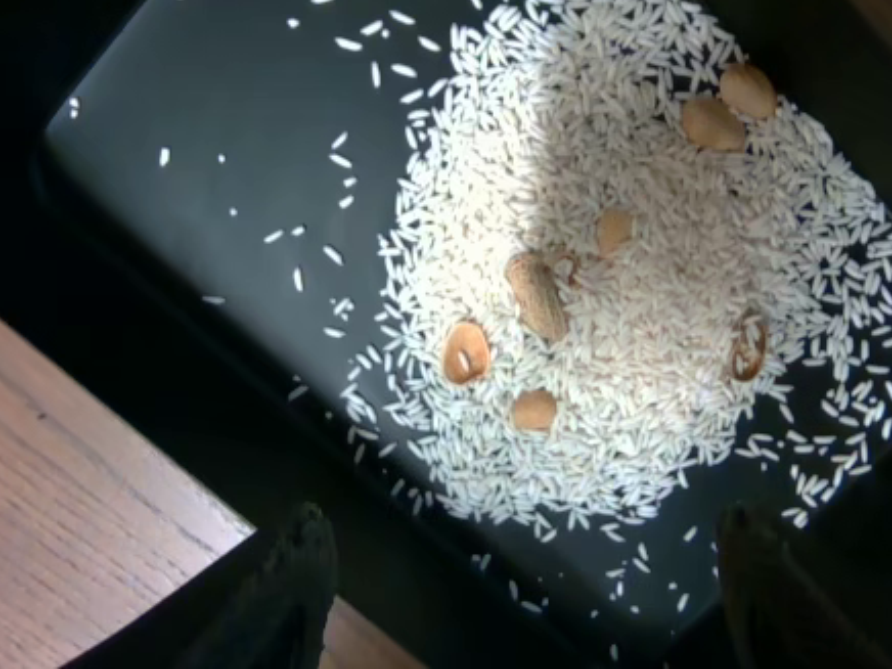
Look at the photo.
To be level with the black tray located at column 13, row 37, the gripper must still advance 10 centimeters.
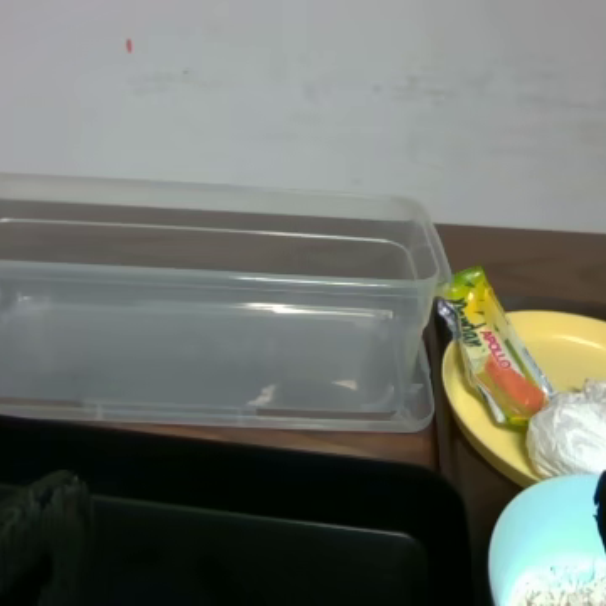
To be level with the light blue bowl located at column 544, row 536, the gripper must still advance 12 centimeters.
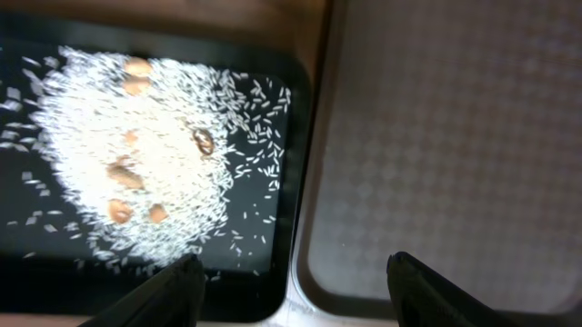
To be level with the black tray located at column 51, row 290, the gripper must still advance 7 centimeters.
